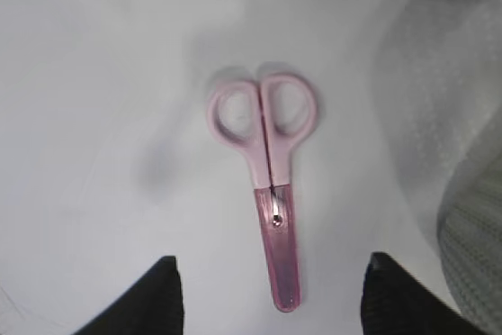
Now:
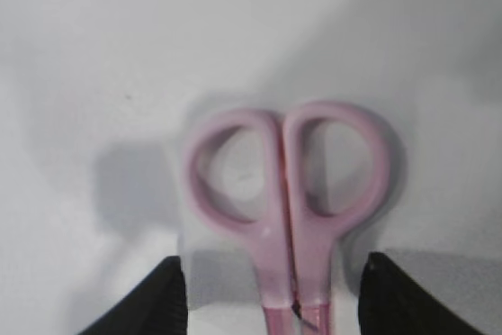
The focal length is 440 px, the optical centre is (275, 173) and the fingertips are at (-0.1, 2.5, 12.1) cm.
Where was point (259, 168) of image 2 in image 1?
[248, 112]
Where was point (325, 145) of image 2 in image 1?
[281, 100]
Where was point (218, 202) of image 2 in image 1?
[226, 130]
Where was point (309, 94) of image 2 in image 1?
[273, 69]
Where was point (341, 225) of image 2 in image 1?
[295, 139]
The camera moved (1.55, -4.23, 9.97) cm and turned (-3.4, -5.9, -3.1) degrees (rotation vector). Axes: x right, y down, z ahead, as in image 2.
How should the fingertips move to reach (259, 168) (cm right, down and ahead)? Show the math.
Same point in image 1: (248, 112)
Lens distortion: small
Without the rotation = (248, 112) rotated by (3.4, 5.9, 3.1) degrees = (297, 85)
Parallax in y = 85 - 168 = -83 px
Pixels from centre = 85 - 173 = -88 px
Depth = (focal length × move down - pixels from centre × move ahead) / parallax = (440 × (-4.23) - (-88) × 9.97) / (-83) = (-1861.2 - (-877.36)) / (-83) = -983.84 / (-83) = 11.9 cm
Right of the camera = (x - centre x) × depth / focal length = (259 - 275) × 11.9 / 440 = -0.4 cm
Down from the camera = (y - centre y) × depth / focal length = (168 - 173) × 11.9 / 440 = -0.1 cm
Offset = (right, down, depth) - fingertips = (-0.4, -0.1, 11.9) - (-0.1, 2.5, 12.1) = (-0.3, -2.6, -0.2) cm
Would the fingertips close on that exact spot? no
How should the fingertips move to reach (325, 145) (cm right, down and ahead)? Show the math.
Same point in image 1: (281, 100)
Lens distortion: small
Without the rotation = (281, 100) rotated by (3.4, 5.9, 3.1) degrees = (332, 74)
Parallax in y = 74 - 145 = -71 px
Pixels from centre = 74 - 173 = -99 px
Depth = (focal length × move down - pixels from centre × move ahead) / parallax = (440 × (-4.23) - (-99) × 9.97) / (-71) = (-1861.2 - (-987.03)) / (-71) = -874.17 / (-71) = 12.3 cm
Right of the camera = (x - centre x) × depth / focal length = (325 - 275) × 12.3 / 440 = 1.4 cm
Down from the camera = (y - centre y) × depth / focal length = (145 - 173) × 12.3 / 440 = -0.8 cm
Offset = (right, down, depth) - fingertips = (1.4, -0.8, 12.3) - (-0.1, 2.5, 12.1) = (1.5, -3.3, 0.2) cm
Would the fingertips close on that exact spot? no
